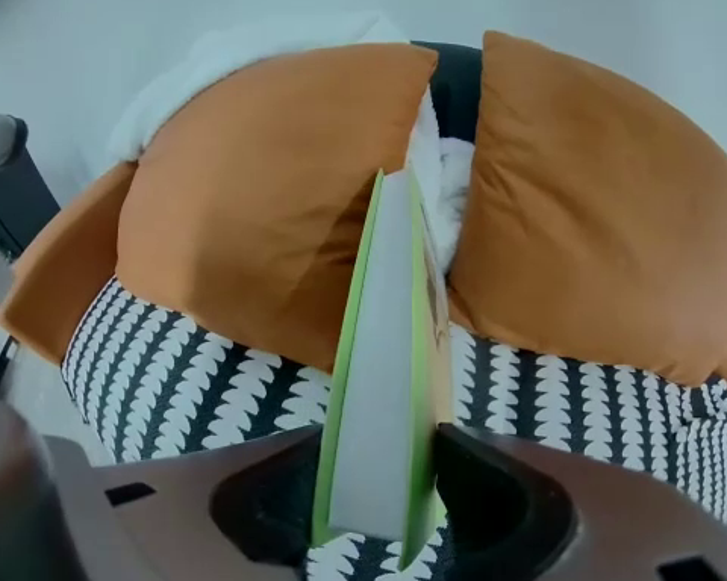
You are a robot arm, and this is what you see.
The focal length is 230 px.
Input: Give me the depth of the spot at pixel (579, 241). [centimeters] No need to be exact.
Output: approx. 17 centimetres
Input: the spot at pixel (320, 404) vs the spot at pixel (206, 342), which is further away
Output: the spot at pixel (206, 342)
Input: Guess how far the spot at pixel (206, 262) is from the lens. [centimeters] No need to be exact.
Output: approx. 21 centimetres
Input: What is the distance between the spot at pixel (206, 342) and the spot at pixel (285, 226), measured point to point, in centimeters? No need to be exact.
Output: approx. 17 centimetres
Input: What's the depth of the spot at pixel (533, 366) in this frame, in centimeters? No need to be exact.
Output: approx. 22 centimetres
